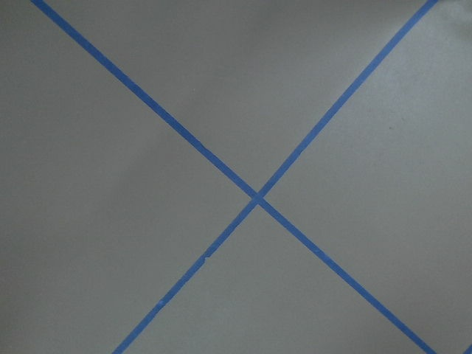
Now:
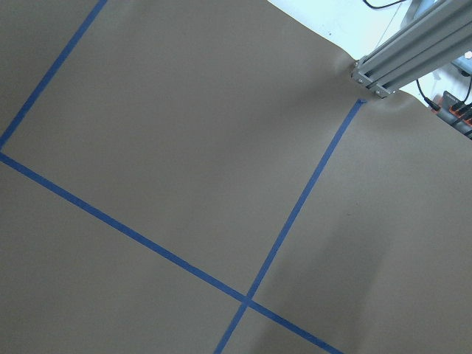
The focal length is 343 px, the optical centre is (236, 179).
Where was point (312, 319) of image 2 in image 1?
[323, 232]
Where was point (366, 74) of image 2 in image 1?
out of view
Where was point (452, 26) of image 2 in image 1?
out of view
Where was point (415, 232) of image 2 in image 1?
[459, 164]
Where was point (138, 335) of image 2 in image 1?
[135, 209]
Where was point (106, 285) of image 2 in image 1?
[109, 148]
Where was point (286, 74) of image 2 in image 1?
out of view
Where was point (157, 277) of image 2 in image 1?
[166, 152]
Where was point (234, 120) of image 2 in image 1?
out of view
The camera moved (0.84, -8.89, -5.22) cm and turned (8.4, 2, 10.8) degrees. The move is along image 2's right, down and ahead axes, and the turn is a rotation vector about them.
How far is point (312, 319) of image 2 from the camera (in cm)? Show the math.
Match in image 1: (323, 232)
Lens distortion: small
Without the rotation = (323, 232) rotated by (-8.4, -2, -10.8) degrees = (326, 267)
Parallax in y = 267 - 319 = -52 px
Pixels from centre = 267 - 179 = 88 px
Depth = (focal length * move down - pixels from centre * move ahead) / parallax = (343 * (-8.89) - 88 * (-5.22)) / (-52) = (-3049.27 - (-459.36)) / (-52) = -2589.91 / (-52) = 49.8 cm
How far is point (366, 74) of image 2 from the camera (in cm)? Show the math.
Match in image 1: out of view, so can't triangulate
Depth by eye ~ 50.6 cm
